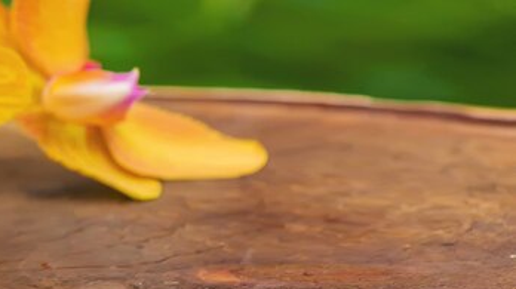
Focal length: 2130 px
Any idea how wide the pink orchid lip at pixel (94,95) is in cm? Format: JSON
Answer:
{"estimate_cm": 1.5}
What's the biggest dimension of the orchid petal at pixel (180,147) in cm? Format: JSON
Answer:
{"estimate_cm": 4.1}
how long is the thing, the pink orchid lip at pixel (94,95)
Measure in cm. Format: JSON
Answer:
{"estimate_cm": 2.4}
